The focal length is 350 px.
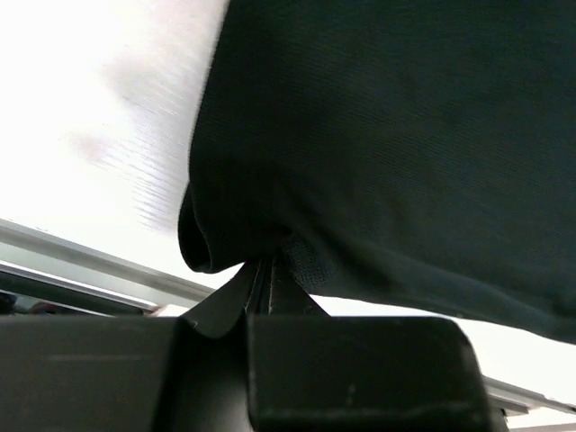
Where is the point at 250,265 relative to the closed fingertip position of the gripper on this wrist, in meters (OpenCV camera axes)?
(-0.005, -0.001, -0.027)

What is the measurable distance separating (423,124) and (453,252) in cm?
7.5

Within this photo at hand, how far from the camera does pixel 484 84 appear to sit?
98 millimetres

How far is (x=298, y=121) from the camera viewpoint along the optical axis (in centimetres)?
10.6

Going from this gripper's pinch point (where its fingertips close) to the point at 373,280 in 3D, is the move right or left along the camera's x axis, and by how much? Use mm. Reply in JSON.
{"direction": "right", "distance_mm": 52}

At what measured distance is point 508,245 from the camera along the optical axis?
156 millimetres

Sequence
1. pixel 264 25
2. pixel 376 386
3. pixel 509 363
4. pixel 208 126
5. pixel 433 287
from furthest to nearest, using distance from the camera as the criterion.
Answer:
pixel 509 363 > pixel 433 287 > pixel 208 126 > pixel 264 25 > pixel 376 386

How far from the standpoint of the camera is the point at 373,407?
0.029 metres

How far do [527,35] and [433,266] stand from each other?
106 mm

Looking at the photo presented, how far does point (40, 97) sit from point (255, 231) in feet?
0.271

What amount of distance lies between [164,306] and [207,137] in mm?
144

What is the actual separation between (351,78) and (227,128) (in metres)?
0.039

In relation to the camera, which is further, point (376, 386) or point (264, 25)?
point (264, 25)

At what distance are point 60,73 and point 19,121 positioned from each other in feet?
0.084

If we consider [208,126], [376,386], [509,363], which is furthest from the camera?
[509,363]

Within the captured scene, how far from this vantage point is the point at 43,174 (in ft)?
0.413

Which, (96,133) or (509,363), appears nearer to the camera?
(96,133)

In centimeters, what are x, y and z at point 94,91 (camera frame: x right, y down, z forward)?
(-5.3, -3.7, 10.0)

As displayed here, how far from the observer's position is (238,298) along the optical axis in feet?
0.301

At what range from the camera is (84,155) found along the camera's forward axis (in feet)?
0.391

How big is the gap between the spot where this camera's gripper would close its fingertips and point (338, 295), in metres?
0.055

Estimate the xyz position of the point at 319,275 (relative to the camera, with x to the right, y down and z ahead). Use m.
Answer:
(0.018, 0.026, 0.166)

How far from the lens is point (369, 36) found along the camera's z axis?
0.087 meters

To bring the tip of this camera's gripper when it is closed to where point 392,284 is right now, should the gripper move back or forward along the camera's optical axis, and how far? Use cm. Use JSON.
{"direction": "forward", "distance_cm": 3.4}

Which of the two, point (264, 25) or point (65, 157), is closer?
point (264, 25)

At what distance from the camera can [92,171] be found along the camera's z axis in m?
0.125

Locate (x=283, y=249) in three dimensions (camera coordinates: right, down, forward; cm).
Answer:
(0.1, 1.3, 15.2)
